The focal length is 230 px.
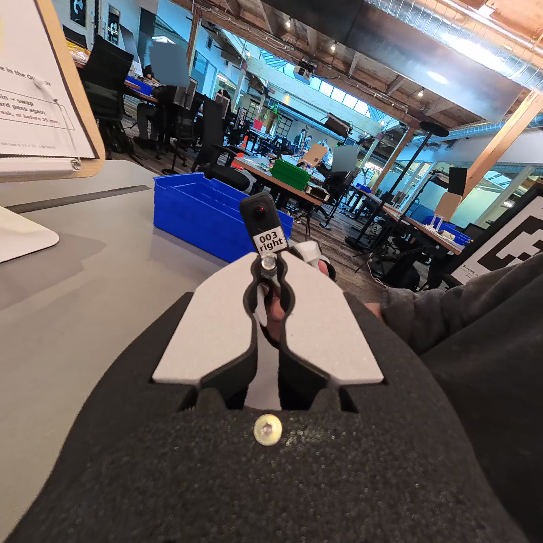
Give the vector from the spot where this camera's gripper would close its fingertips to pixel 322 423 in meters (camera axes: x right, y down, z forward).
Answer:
(0.012, 0.043, -0.093)

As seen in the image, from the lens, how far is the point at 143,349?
2.78 inches

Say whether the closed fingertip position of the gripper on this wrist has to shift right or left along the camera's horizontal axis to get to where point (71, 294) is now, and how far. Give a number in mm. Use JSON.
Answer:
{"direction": "left", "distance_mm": 251}

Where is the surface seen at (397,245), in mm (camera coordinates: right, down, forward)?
(1869, -391, 3372)

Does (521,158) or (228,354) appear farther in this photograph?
(521,158)

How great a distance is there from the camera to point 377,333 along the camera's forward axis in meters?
0.076

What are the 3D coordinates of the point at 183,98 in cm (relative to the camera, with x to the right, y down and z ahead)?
(-101.7, -199.3, 262.1)

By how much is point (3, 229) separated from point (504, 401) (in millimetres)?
675

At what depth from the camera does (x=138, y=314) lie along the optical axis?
0.303 meters

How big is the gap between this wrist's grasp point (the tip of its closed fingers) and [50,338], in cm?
26.0

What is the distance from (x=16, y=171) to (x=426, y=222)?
340.5 centimetres

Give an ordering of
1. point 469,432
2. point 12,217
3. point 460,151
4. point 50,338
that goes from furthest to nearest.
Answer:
point 460,151 → point 12,217 → point 469,432 → point 50,338

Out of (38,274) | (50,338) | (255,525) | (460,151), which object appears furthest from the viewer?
(460,151)

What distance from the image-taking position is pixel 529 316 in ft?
0.924

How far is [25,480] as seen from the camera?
0.159 metres

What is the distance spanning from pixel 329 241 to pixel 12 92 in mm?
3595

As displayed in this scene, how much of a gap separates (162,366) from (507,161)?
6.232 meters

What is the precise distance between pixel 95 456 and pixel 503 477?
1.165 feet

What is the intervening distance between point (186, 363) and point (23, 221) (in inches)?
18.14

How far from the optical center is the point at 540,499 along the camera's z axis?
19.9 cm

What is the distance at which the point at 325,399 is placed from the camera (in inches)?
2.26

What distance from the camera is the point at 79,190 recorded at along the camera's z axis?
488 mm

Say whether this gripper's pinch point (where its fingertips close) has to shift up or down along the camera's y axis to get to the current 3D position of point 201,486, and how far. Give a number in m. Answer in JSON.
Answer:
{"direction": "down", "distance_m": 0.049}

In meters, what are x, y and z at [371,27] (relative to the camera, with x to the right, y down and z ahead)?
(1.322, -3.225, 3.012)

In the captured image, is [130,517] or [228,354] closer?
[130,517]

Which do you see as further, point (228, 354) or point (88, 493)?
point (228, 354)

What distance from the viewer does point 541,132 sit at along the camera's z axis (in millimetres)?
3759
